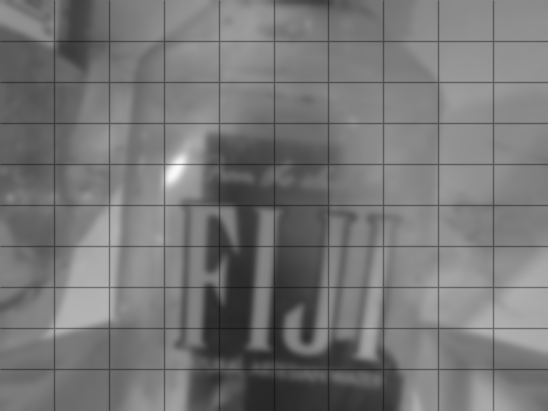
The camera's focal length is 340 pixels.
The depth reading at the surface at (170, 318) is 2.7 in.
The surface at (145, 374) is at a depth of 2.8 in.
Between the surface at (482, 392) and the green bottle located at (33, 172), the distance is 4.0 in.
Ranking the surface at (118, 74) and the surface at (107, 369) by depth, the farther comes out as the surface at (118, 74).
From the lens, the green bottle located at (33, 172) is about 2.9 in away.
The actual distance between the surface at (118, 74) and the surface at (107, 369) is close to 3.3 in.
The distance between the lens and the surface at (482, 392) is 2.5 in.
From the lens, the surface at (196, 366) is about 2.7 in away.
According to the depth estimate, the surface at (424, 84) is 3.9 in from the camera.
